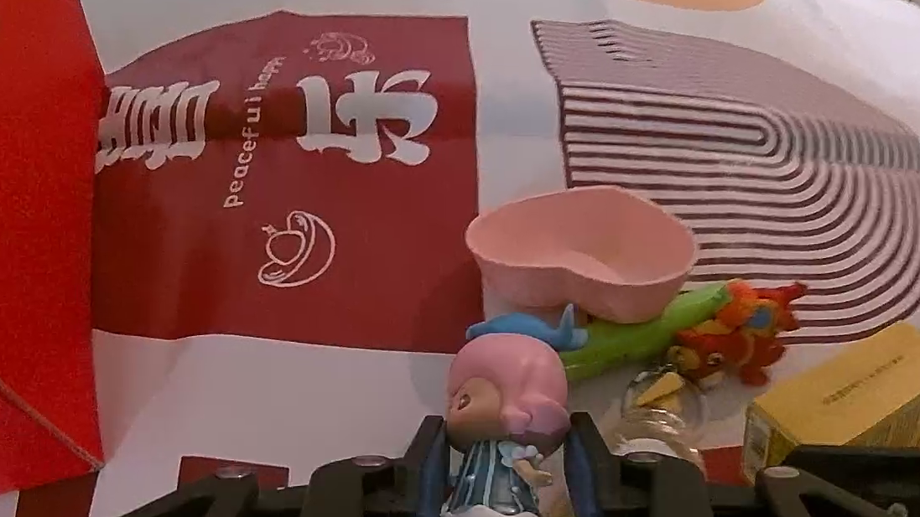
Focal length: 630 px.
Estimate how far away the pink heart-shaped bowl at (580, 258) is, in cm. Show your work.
Physical size ≈ 7.5 cm
Edges: (466, 232), (693, 266)
Apparent size = √((693 − 466)² + (266 − 232)²) = 230 px
Depth = focal length × physical size ÷ apparent size = 630 × 7.5 ÷ 230 = 20.5 cm
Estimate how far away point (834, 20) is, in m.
0.412
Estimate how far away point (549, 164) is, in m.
0.256
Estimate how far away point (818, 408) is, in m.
0.153
